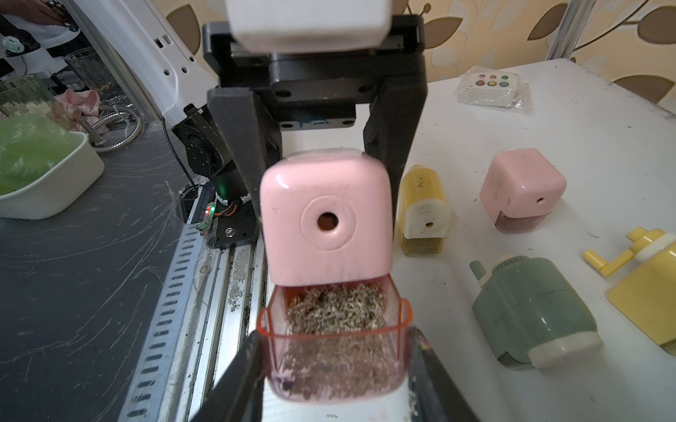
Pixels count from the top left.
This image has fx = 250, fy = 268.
I want to know how far the point at (214, 167) is from the camera. (Unit: metres)
0.338m

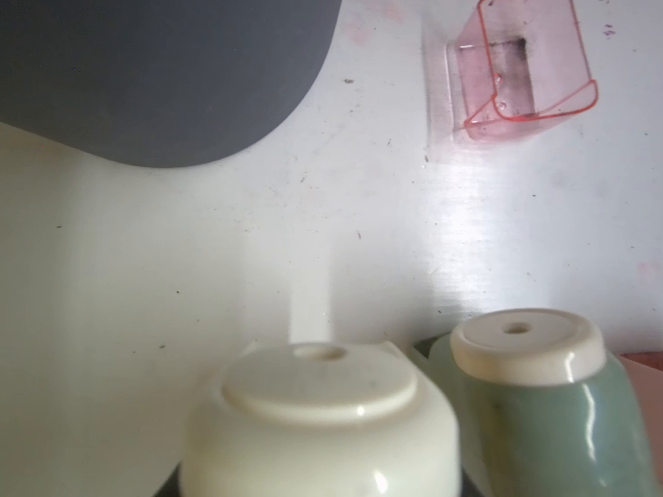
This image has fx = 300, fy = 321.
I want to know how far the point at (602, 324) is from the camera. (Unit: metres)
0.182m

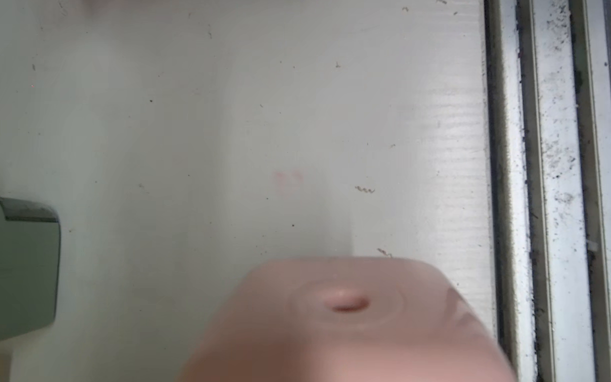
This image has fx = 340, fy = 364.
I want to know how far the point at (60, 129) is from the camera. (Unit: metres)
0.199m

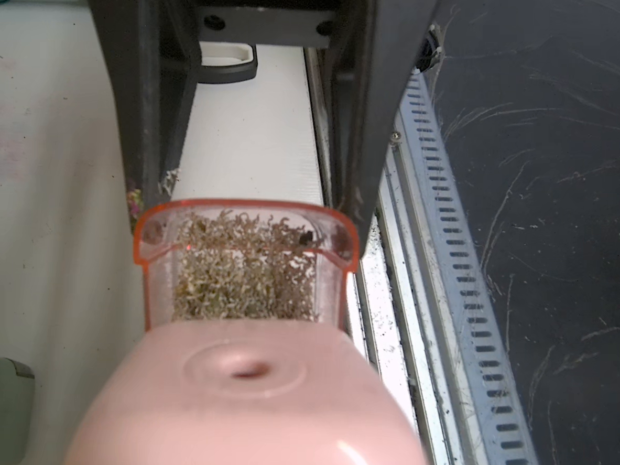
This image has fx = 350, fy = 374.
I want to know how far the point at (518, 79) is from the camera. (Unit: metres)
0.465m

